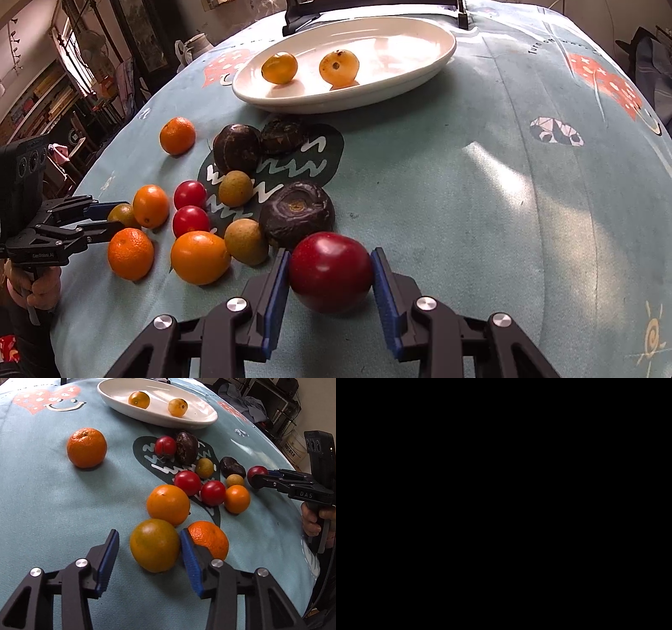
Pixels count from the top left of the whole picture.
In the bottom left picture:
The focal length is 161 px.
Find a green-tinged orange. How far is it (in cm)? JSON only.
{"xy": [154, 545], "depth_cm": 10.2}
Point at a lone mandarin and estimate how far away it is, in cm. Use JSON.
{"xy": [86, 447], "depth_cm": 14.7}
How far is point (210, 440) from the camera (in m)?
0.283
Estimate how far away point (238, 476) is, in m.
0.198
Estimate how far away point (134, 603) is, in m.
0.101
